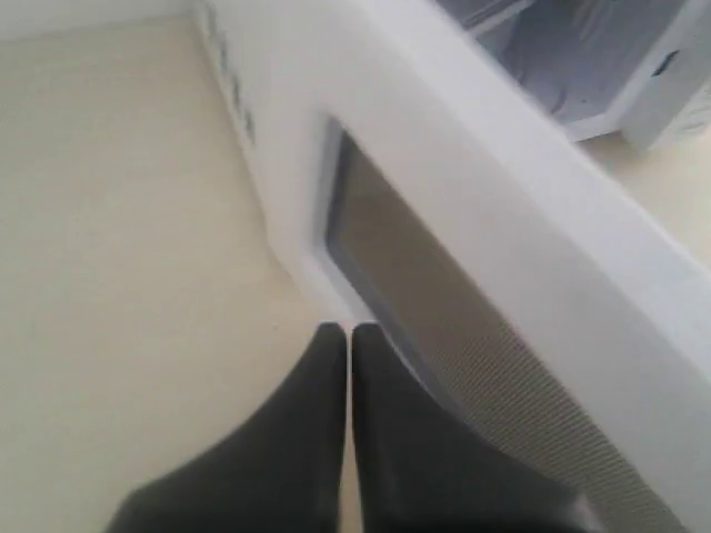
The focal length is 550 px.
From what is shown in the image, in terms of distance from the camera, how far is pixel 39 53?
542mm

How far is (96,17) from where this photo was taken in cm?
55.5

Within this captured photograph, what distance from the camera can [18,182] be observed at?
45.8 cm

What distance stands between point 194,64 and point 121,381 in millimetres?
329

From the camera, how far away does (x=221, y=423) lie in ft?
1.21

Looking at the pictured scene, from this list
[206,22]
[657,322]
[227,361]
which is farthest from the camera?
[206,22]

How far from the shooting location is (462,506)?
5.1cm

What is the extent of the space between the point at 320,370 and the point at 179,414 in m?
0.31

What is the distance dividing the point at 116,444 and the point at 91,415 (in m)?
0.03

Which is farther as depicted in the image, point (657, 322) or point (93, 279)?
point (93, 279)

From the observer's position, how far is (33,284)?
0.41m

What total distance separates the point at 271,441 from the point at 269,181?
1.108 feet

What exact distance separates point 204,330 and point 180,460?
0.09m

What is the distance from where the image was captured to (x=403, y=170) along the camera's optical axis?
0.691 ft

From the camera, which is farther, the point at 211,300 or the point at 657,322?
the point at 211,300

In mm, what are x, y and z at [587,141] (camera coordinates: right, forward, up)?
(227, 536, 98)

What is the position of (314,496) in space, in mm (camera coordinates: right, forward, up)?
(-4, 54, -25)

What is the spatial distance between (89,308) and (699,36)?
0.48m

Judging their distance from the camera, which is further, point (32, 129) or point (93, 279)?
point (32, 129)

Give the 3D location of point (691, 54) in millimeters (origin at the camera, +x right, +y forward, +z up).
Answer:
(253, 413, 140)

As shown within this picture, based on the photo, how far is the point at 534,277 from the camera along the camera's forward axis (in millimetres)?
169

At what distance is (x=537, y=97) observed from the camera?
0.43 m

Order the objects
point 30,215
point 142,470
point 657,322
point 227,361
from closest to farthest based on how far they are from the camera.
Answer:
point 657,322 < point 142,470 < point 227,361 < point 30,215
